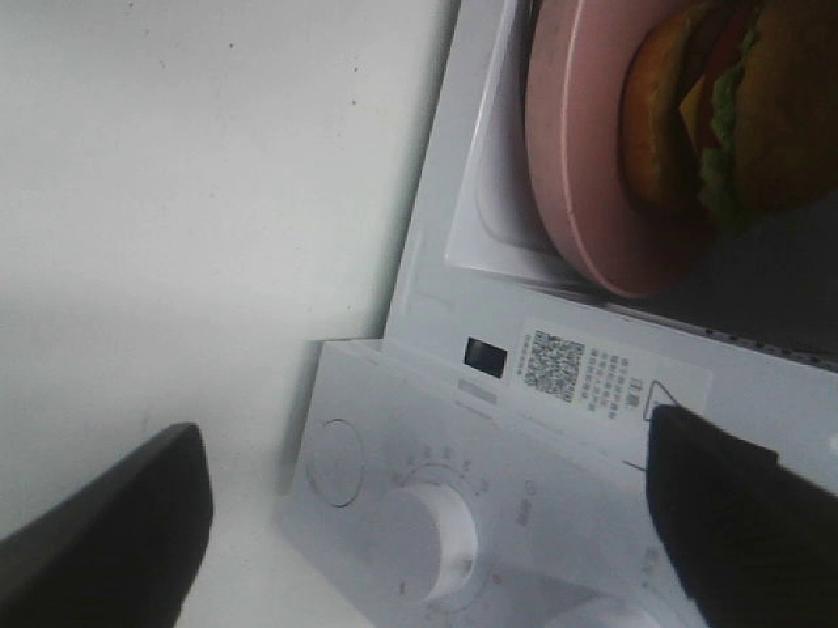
A curtain drawn sideways across the camera's view hides the dial at (x=437, y=529) sooner than the burger at (x=733, y=118). Was it drawn from the left or right?

left

For an observer opposite the camera and looking at it, does the burger at (x=733, y=118) appear to the left of the dial at (x=437, y=529)?

yes

